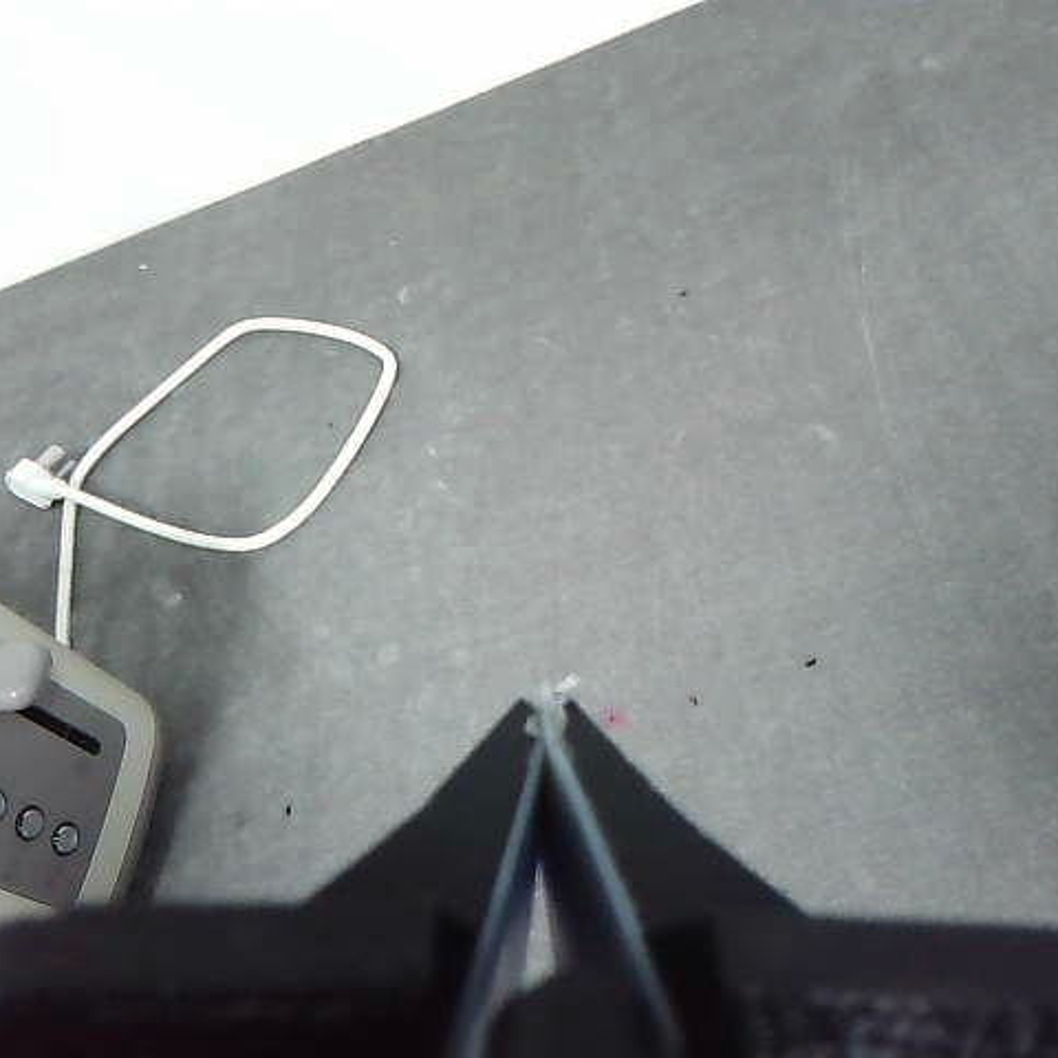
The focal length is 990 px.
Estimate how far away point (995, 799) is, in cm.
36.7
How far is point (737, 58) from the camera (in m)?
0.66
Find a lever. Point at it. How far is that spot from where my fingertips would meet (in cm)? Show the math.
Where the fingertips would meet: pixel (561, 717), depth ≈ 13.4 cm
Lever: pixel (7, 675), depth ≈ 36.9 cm
Forward = object depth − fingertip depth = 36.9 − 13.4 = 23.5 cm
Right of the fingertips ≈ -20.5 cm
Down from the fingertips ≈ 2.9 cm
Straight-line distance = √(forward² + right² + down²) = √(23.5² + (-20.5)² + 2.9²) = 31.3 cm
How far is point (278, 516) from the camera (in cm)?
56.7
